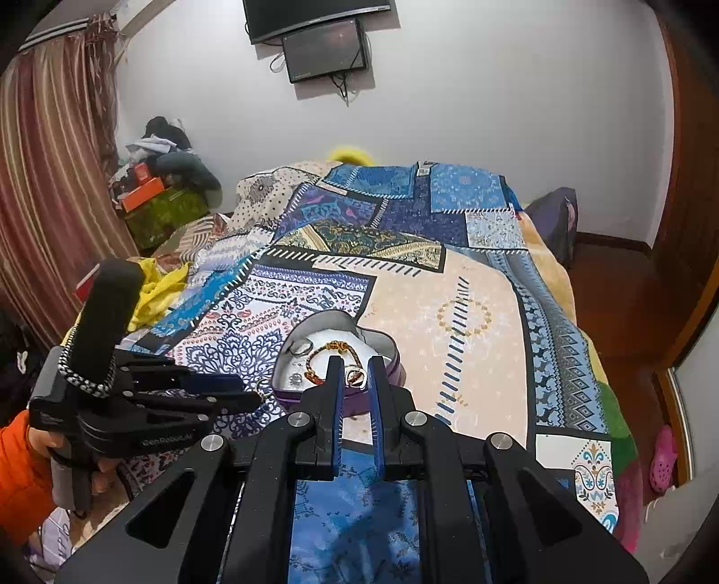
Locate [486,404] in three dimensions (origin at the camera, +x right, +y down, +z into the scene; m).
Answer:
(0.099, 0.078, 0.174)

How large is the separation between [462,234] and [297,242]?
1.155 ft

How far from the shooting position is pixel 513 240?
48.2cm

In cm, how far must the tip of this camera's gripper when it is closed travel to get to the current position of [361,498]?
9.1

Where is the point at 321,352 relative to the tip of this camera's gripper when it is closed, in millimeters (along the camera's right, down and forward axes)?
(-26, 11, 106)

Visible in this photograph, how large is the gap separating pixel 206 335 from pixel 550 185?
163.2 cm

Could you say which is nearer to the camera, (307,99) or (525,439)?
(525,439)

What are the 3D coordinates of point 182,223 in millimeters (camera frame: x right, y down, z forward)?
(-1045, -459, 1462)

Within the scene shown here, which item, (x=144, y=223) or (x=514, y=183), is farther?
(x=144, y=223)

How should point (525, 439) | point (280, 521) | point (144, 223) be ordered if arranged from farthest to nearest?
point (144, 223)
point (525, 439)
point (280, 521)

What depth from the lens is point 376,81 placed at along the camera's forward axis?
3.399ft

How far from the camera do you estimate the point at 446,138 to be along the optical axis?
3.777ft

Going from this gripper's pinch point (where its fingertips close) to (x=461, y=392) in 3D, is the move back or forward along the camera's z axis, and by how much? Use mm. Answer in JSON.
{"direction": "forward", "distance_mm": 59}

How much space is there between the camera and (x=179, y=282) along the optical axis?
629mm

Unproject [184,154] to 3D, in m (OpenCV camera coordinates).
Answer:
(-1.031, -0.889, 1.326)

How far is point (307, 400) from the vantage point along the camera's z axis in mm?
92

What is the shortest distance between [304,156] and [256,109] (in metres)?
0.414

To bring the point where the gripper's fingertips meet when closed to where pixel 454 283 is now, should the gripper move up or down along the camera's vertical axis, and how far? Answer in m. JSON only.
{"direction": "up", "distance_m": 0.053}

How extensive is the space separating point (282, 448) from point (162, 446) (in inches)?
4.10

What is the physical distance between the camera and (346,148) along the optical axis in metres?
1.316

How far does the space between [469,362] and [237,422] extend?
19.9 cm

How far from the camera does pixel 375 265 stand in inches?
13.11

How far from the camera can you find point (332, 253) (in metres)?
0.363

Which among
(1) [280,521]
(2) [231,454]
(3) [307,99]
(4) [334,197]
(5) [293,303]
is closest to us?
(1) [280,521]

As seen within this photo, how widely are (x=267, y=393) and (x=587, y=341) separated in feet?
1.057

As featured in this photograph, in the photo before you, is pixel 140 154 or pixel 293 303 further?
pixel 140 154

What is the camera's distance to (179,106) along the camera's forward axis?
4.068 feet
